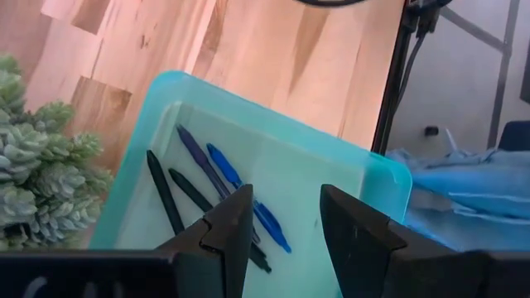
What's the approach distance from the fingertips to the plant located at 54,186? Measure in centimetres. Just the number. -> 2.8
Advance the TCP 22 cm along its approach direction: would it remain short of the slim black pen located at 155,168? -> No
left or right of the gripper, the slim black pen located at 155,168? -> left
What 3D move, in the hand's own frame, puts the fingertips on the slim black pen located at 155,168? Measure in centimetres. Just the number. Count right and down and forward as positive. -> (-11.5, 4.5, 13.3)
